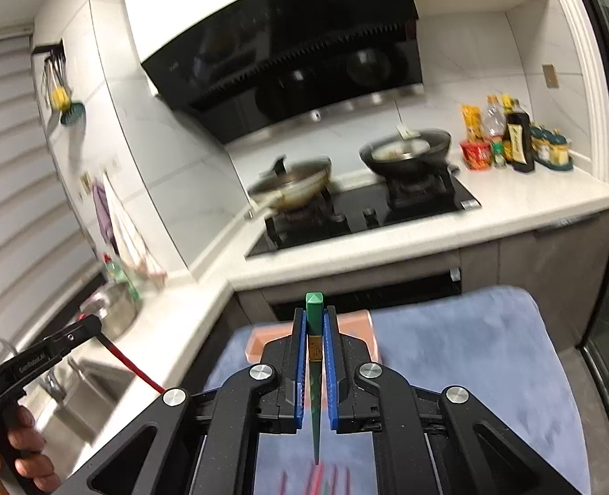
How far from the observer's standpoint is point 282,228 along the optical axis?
101.1cm

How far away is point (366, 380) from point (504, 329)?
1.576ft

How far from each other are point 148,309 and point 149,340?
0.211 metres

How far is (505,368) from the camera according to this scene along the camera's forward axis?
33.1 centimetres

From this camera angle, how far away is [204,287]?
847 millimetres

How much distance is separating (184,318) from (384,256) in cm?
56.7

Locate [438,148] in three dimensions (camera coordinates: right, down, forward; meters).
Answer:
(0.397, -0.297, 0.731)

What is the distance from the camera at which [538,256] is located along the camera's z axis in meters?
0.603

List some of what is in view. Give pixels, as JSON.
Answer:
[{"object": "green chopstick", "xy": [315, 378]}]

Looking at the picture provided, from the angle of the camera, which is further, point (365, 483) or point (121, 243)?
point (121, 243)

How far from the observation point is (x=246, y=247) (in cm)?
101.3

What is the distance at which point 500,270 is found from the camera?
2.142ft

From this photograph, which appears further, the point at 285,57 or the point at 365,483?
the point at 285,57

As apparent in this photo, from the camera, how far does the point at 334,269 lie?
2.429 ft

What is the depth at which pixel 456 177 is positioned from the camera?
906 millimetres

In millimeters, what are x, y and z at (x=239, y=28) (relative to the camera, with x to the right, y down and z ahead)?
(-204, -656, 634)

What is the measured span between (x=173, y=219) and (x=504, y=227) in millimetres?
980

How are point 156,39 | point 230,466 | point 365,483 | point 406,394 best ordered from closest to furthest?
point 230,466 → point 406,394 → point 365,483 → point 156,39
